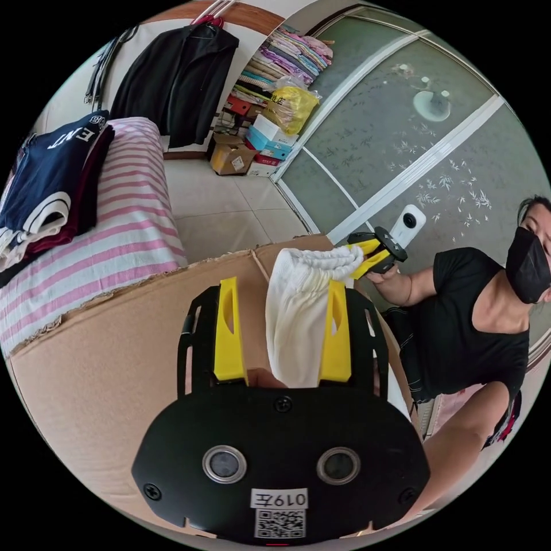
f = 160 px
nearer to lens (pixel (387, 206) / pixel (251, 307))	pixel (251, 307)
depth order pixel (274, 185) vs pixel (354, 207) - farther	pixel (274, 185)
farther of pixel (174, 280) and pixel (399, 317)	pixel (399, 317)
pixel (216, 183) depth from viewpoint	1.478 m
